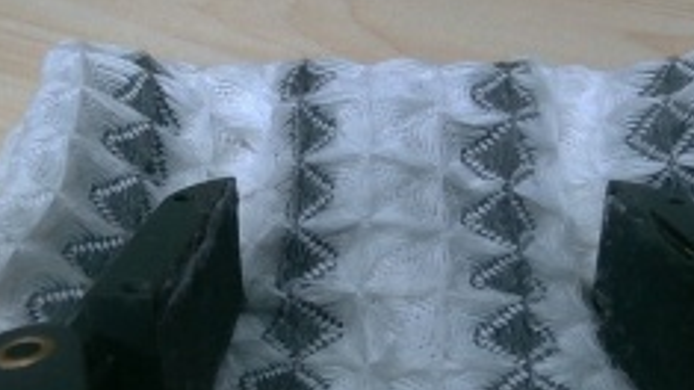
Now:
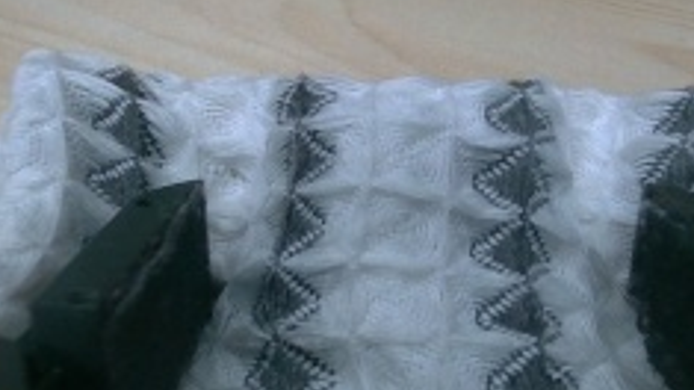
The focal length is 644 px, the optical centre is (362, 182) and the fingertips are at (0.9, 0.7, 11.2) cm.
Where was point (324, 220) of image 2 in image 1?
[332, 185]
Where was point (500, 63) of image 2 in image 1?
[492, 51]
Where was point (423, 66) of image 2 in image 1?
[419, 54]
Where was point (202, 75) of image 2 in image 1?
[215, 64]
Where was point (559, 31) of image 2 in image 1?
[549, 21]
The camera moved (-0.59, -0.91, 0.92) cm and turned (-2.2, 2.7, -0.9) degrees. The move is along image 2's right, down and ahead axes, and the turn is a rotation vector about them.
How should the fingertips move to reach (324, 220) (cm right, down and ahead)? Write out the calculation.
Same point in image 1: (332, 185)
Lens distortion: small
Corrected for the turn = (332, 185) rotated by (2.2, -2.7, 0.9) degrees = (302, 160)
Disparity in y = 160 - 220 = -60 px
Pixels from centre = 160 - 182 = -22 px
Depth = (focal length * move down - pixels from centre * move ahead) / disparity = (644 * (-0.91) - (-22) * 0.92) / (-60) = (-586.04 - (-20.24)) / (-60) = -565.8 / (-60) = 9.4 cm
Right of the camera = (x - centre x) * depth / focal length = (324 - 362) * 9.4 / 644 = -0.6 cm
Down from the camera = (y - centre y) * depth / focal length = (220 - 182) * 9.4 / 644 = 0.6 cm
From the fingertips = (right, down, depth) - fingertips = (-0.6, 0.6, 9.4) - (0.9, 0.7, 11.2) = (-1.5, -0.1, -1.8) cm
Between the fingers? yes
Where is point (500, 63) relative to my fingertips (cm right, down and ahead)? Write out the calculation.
Same point in image 1: (492, 51)
Lens distortion: small
Corrected for the turn = (492, 51) rotated by (2.2, -2.7, 0.9) degrees = (464, 28)
Disparity in x = 464 - 500 = -36 px
Pixels from centre = 464 - 362 = 102 px
Depth = (focal length * move right - pixels from centre * move ahead) / disparity = (644 * (-0.59) - 102 * 0.92) / (-36) = (-379.96 - 93.84) / (-36) = -473.8 / (-36) = 13.2 cm
Right of the camera = (x - centre x) * depth / focal length = (500 - 362) * 13.2 / 644 = 2.8 cm
Down from the camera = (y - centre y) * depth / focal length = (63 - 182) * 13.2 / 644 = -2.4 cm
From the fingertips = (right, down, depth) - fingertips = (2.8, -2.4, 13.2) - (0.9, 0.7, 11.2) = (1.9, -3.1, 2.0) cm
Between the fingers? no
